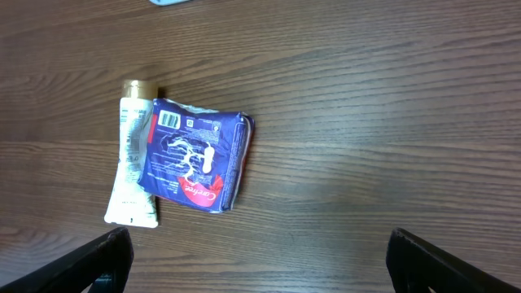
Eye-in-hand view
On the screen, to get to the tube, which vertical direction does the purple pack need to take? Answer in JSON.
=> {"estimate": "down"}
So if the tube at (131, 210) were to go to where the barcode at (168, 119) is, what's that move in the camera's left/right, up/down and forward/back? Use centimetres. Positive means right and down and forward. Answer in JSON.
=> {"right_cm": 6.9, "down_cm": -12.7, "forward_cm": -4.4}
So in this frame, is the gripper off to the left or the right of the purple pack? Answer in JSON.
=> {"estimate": "right"}
